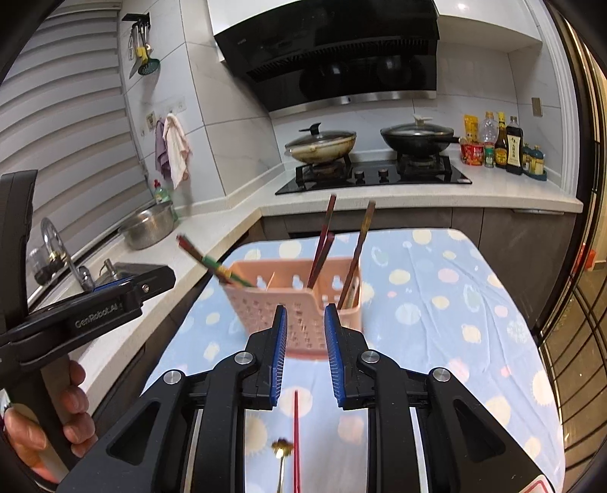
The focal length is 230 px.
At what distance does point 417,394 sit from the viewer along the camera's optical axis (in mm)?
63

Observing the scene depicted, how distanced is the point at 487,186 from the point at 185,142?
1141 millimetres

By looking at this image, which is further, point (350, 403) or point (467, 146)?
point (467, 146)

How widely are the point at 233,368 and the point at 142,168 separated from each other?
1.244 meters

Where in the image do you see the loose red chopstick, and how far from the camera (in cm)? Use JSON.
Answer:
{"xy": [296, 436], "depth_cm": 23.4}

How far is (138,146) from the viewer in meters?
0.855

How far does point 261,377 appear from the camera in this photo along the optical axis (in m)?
0.071

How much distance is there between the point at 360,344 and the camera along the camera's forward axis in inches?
3.46

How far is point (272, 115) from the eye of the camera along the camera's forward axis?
1.134 metres

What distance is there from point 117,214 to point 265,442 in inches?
42.25

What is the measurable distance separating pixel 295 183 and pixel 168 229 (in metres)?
0.568

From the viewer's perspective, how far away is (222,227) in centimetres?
74.2

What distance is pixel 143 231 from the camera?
0.742m

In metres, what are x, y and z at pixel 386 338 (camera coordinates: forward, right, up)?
(0.341, 0.129, -0.132)

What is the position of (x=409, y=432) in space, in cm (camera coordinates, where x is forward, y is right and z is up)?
(4.4, 2.7, -4.6)

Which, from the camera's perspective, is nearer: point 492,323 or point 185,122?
point 492,323

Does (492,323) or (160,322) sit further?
(160,322)

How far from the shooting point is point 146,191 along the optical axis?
954mm
